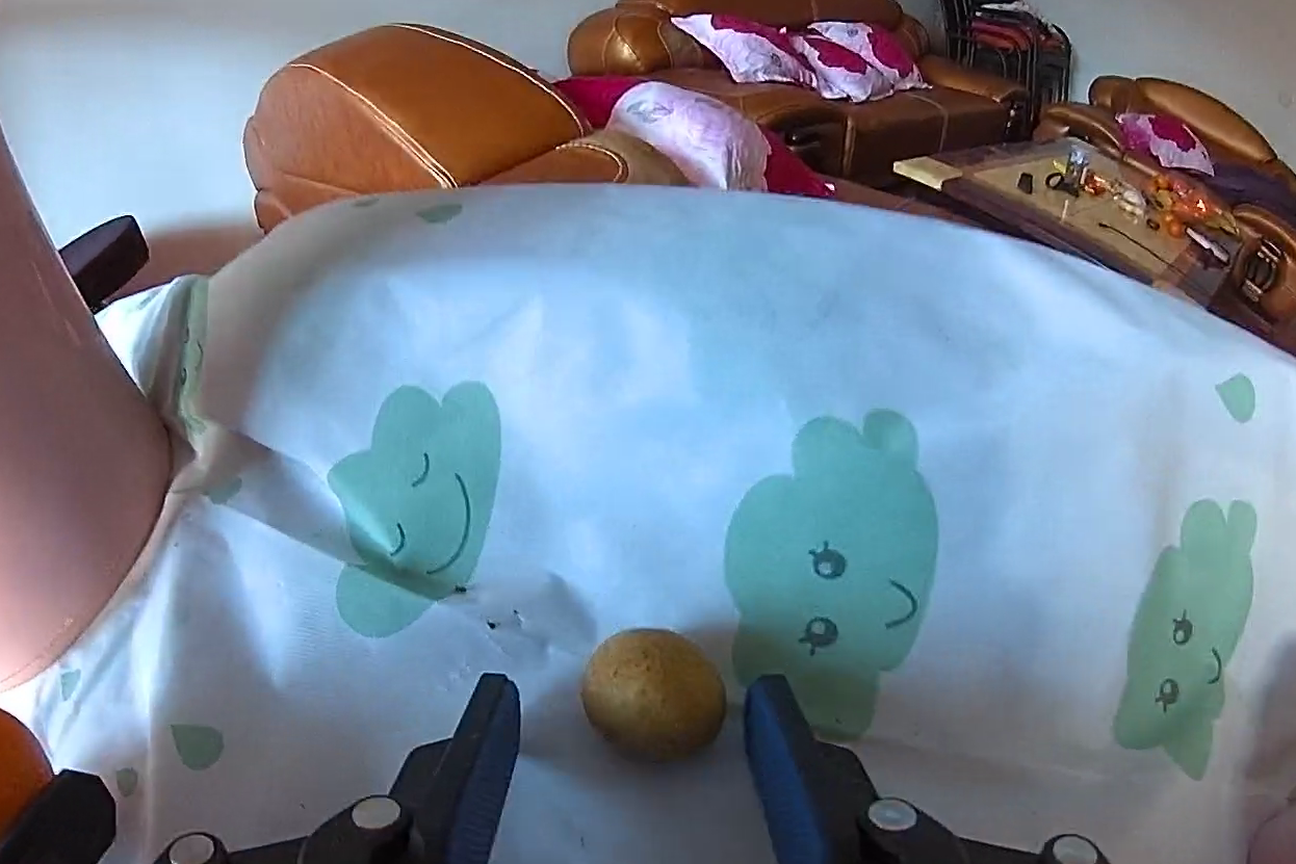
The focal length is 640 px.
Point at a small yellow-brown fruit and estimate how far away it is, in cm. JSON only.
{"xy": [654, 692], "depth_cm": 11.2}
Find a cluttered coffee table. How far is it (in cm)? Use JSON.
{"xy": [1079, 197], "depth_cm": 114.6}
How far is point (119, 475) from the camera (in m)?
0.161
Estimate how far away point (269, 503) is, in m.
0.156
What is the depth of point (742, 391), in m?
0.123
